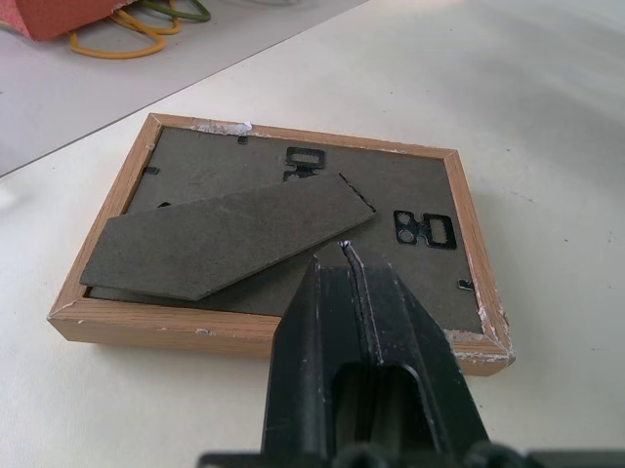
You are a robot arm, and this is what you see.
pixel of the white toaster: Not in this picture.
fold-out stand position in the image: (224, 240)
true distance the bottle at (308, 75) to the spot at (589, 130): Bottle not found.
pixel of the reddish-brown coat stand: Can't see any reddish-brown coat stand.
